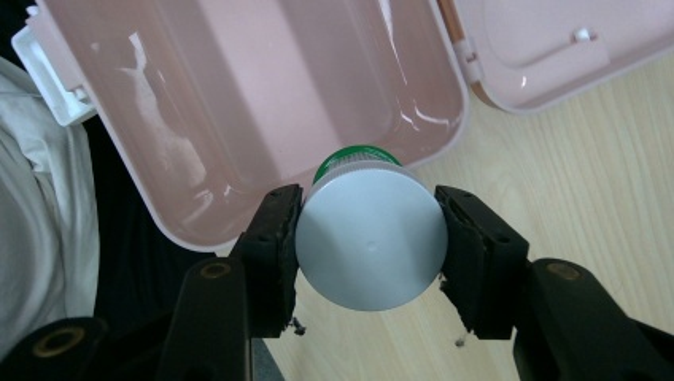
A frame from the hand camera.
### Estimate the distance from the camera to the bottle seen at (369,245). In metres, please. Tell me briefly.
Maybe 0.081 m.

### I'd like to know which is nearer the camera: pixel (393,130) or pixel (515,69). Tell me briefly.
That would be pixel (515,69).

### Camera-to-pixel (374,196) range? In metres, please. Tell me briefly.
0.080 m.

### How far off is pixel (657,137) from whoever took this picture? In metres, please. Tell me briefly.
About 0.296 m from the camera.

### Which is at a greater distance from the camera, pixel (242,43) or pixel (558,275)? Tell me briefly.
It's pixel (242,43).

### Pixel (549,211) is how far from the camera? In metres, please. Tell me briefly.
Depth: 0.305 m.

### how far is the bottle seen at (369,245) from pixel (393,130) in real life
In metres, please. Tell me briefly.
It comes to 0.218 m.

